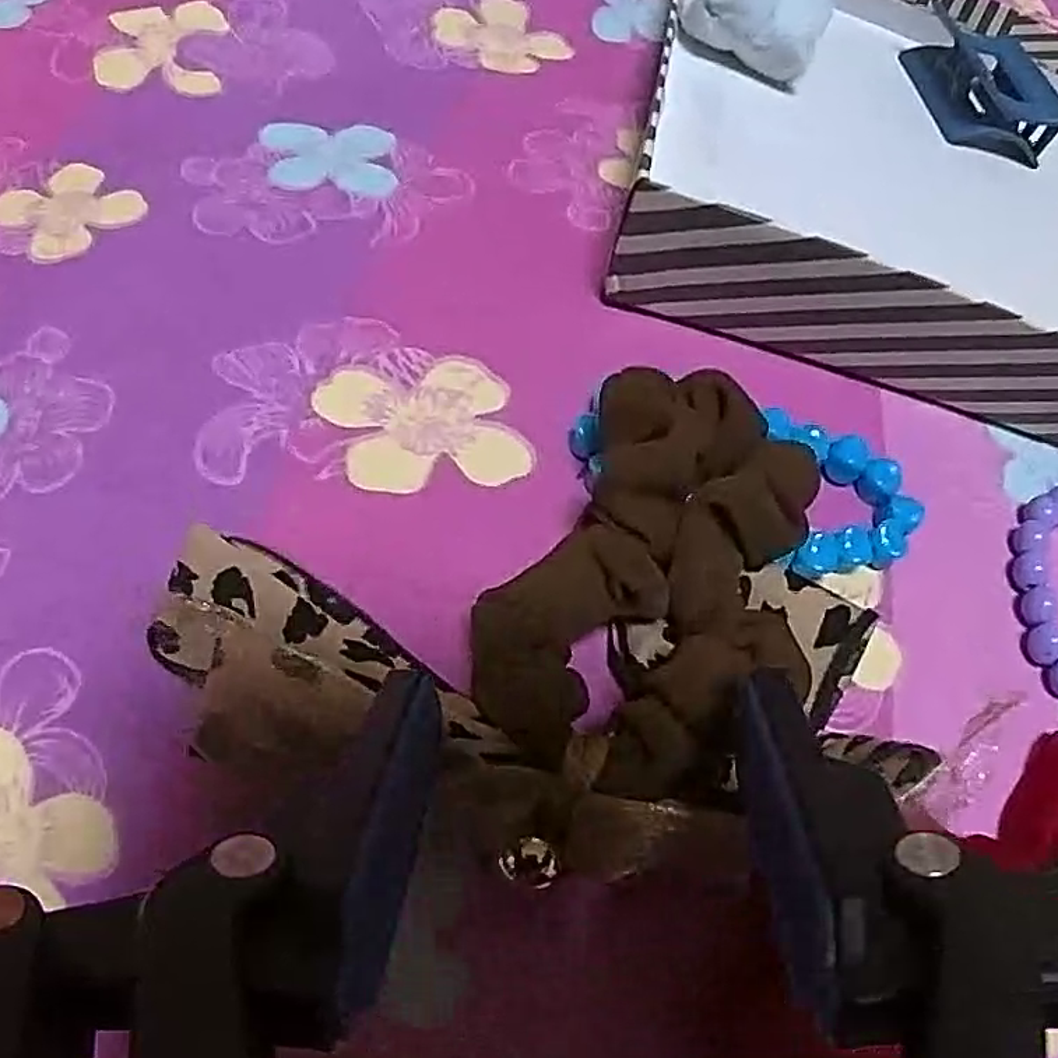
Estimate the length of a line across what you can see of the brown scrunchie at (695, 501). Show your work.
Real size ≈ 4.8 cm
Opposite edges: (568, 536), (810, 679)
Size in pixels = √((810 - 568)² + (679 - 536)²) = 281 px
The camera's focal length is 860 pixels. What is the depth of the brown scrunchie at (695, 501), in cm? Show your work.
Distance from the camera = focal length × real size / size in pixels = 860 × 4.8 / 281 = 14.7 cm
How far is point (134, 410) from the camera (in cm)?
16.1
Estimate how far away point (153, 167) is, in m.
0.20
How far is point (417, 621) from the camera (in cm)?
15.1
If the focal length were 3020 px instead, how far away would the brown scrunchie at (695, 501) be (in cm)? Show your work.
Distance from the camera = focal length × real size / size in pixels = 3020 × 4.8 / 281 = 51.6 cm
